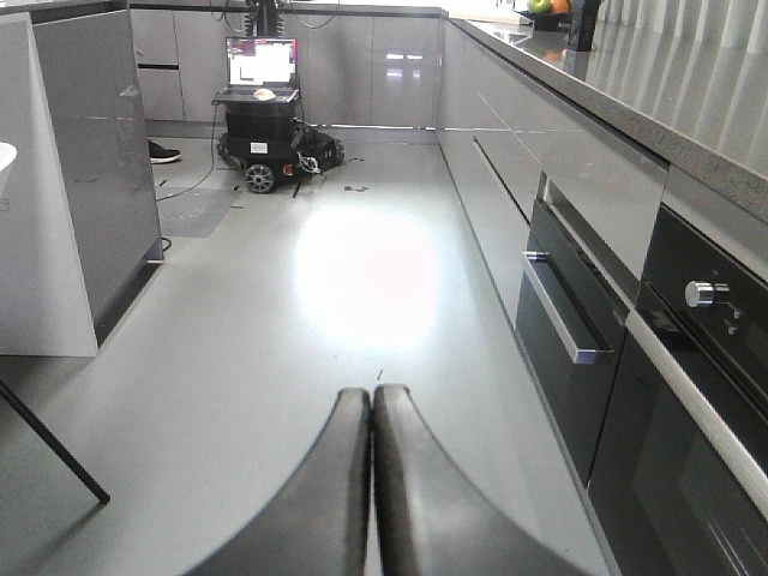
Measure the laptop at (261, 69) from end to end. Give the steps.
True size ≈ 33.1 cm
Endpoints: (228, 69), (295, 69)
Size in pixels = 295 - 228 = 67 px
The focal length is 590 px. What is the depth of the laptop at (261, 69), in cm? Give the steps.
Distance = focal length × true size / size in pixels = 590 × 33.1 / 67 = 291.5 cm
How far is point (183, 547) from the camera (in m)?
1.15
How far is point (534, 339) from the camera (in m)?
1.54
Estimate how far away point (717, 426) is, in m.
0.66
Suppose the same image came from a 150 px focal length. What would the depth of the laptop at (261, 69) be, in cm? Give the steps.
Distance = focal length × true size / size in pixels = 150 × 33.1 / 67 = 74.1 cm
